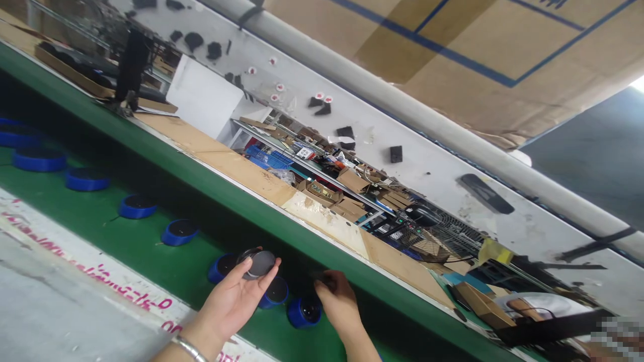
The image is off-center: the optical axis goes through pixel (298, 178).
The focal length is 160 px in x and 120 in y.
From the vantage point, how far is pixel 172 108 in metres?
0.954

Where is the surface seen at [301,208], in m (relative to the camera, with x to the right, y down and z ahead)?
(0.015, 0.191, 0.757)

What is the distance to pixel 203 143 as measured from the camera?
83.4cm

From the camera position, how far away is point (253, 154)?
2523 millimetres

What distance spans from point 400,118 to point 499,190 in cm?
9.1

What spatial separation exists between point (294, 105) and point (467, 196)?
0.150m

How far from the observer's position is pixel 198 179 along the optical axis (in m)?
0.563

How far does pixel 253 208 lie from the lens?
22.93 inches

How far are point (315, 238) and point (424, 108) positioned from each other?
0.631 metres

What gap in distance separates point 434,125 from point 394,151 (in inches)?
1.16

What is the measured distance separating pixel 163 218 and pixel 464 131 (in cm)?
53.2

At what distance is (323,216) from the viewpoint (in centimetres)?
81.2

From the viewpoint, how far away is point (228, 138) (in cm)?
223.1

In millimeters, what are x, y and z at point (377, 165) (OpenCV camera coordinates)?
(59, -13, 117)

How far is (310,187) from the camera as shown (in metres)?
2.022

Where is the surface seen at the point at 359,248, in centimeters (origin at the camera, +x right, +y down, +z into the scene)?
(28.7, 43.0, 73.0)

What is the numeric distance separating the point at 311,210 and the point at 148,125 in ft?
2.996

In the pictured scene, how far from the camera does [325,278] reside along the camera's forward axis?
381 mm
